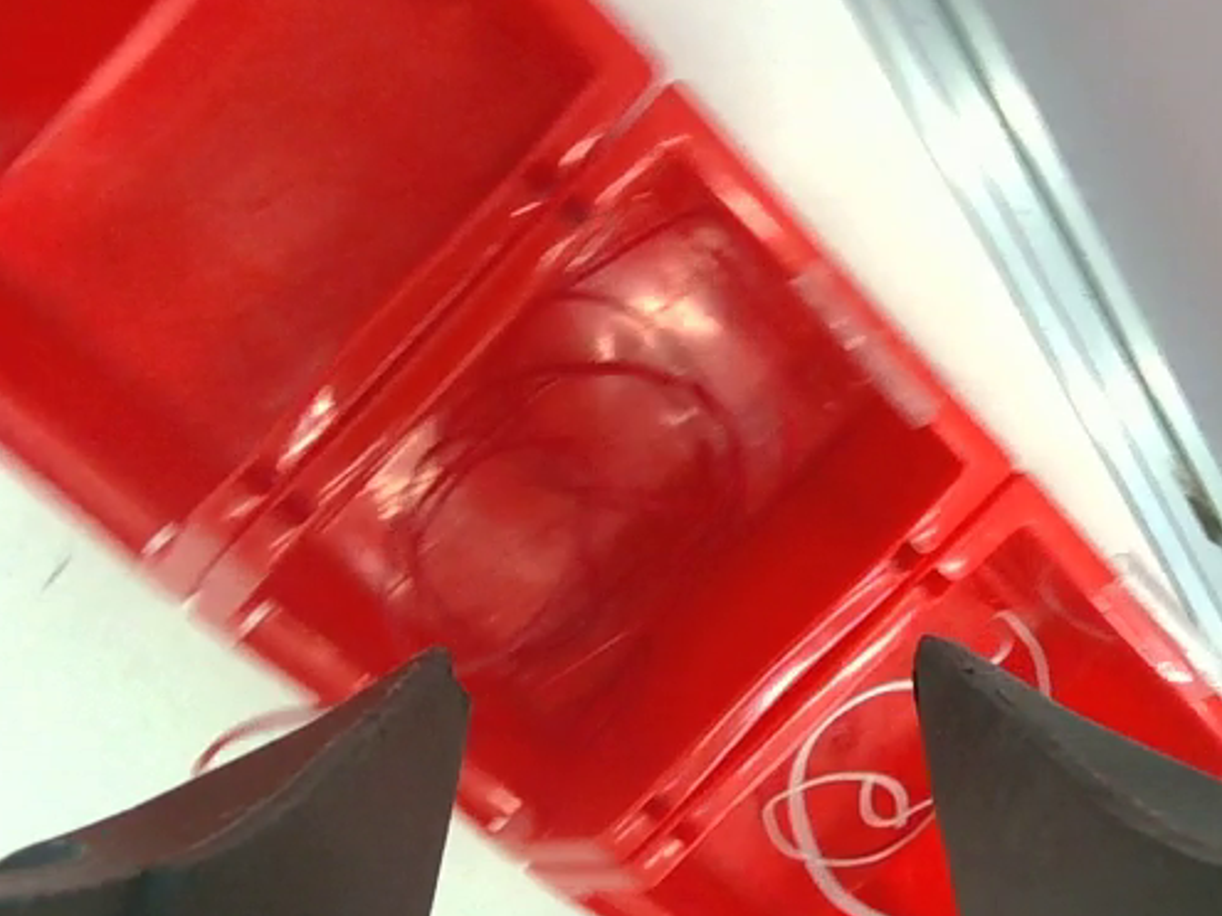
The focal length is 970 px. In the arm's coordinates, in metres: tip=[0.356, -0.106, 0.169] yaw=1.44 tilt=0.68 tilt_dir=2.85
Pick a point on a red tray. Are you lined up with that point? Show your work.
Red tray: at (620, 490)
Spot straight below the gripper: (629, 499)
Error right in the image: about -0.002 m
Error up in the image: about 0.003 m
Image right, in the arm's axes = (cos(yaw), sin(yaw)) = (cos(1.44), sin(1.44)) = (0.130, 0.991)
Image up, in the arm's axes = (-sin(yaw), cos(yaw)) = (-0.991, 0.130)
Move = error right * image right + error up * image up = -0.002 * (0.130, 0.991) + 0.003 * (-0.991, 0.130) = (-0.003, -0.002) m
Target = tip + move = (0.356, -0.106) + (-0.003, -0.002) = (0.353, -0.108) m
Length of the move = sqrt((-0.003)^2 + (-0.002)^2) = 0.004 m
Lined up (within 0.02 m)? 0.004 < 0.02, so yes
